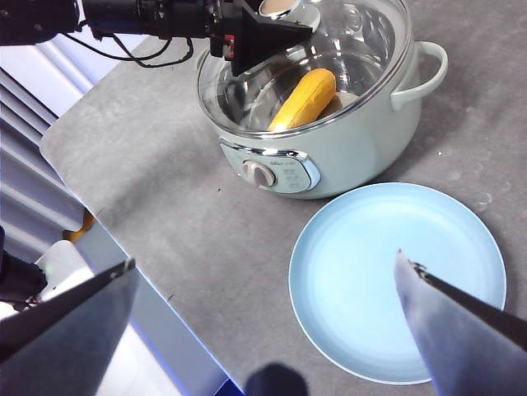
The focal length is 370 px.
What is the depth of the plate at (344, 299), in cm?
36.3
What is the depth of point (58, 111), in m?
1.383
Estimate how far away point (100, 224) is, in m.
0.573
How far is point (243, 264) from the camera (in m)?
0.450
